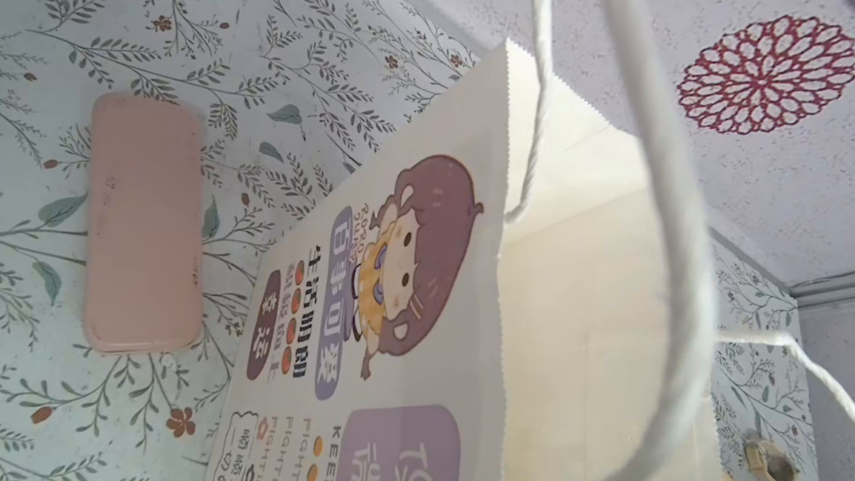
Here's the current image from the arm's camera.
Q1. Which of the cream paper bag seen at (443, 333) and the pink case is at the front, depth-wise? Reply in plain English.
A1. The closer one is the cream paper bag.

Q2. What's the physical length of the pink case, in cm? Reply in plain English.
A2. Maybe 16.2 cm.

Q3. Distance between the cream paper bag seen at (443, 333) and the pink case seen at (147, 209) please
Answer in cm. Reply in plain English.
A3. It comes to 25.1 cm.

